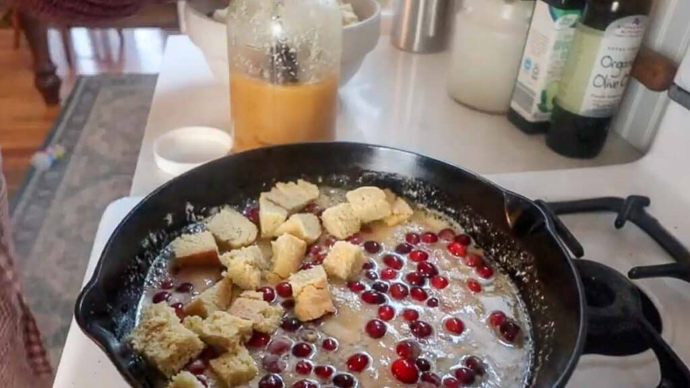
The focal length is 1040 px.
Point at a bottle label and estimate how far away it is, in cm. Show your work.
Position in the image: (600, 67)
Endpoints: (573, 112), (631, 16)
Apparent span = √((631 − 573)² + (112 − 16)²) = 112 px
Actual span ≈ 8.5 cm
Depth = focal length × actual span ÷ apparent span = 1040 × 8.5 ÷ 112 = 78.9 cm
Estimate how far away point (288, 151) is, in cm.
72.8
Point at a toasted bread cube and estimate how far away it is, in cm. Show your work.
Position in the image: (165, 339)
Endpoints: (141, 311), (186, 363)
Apparent span = √((186 − 141)² + (363 − 311)²) = 69 px
Actual span ≈ 4.0 cm
Depth = focal length × actual span ÷ apparent span = 1040 × 4.0 ÷ 69 = 60.3 cm
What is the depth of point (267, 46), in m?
0.751
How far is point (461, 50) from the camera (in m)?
0.885
